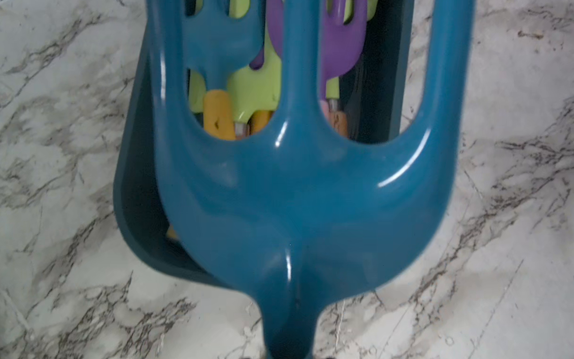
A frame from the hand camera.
Question: Which is further off, point (564, 82) or point (63, 43)?
(A) point (63, 43)
(B) point (564, 82)
Answer: (A) point (63, 43)

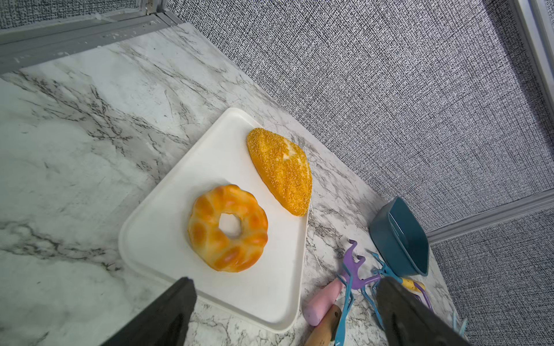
Question: Which is further off, point (467, 321) or point (88, 306)?
(A) point (467, 321)
(B) point (88, 306)
Answer: (A) point (467, 321)

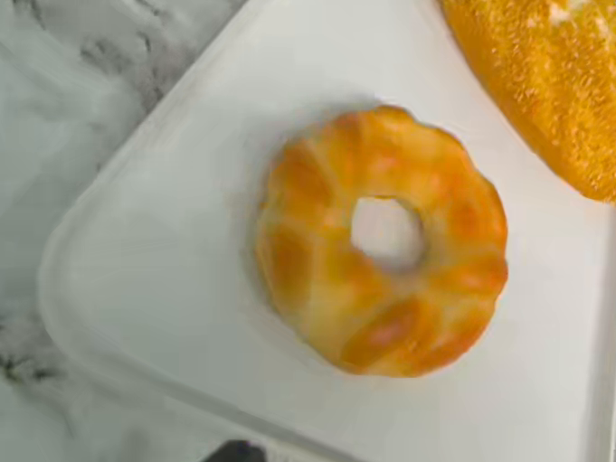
Question: Which is further off, point (336, 151) or point (394, 51)?
(A) point (394, 51)
(B) point (336, 151)
Answer: (A) point (394, 51)

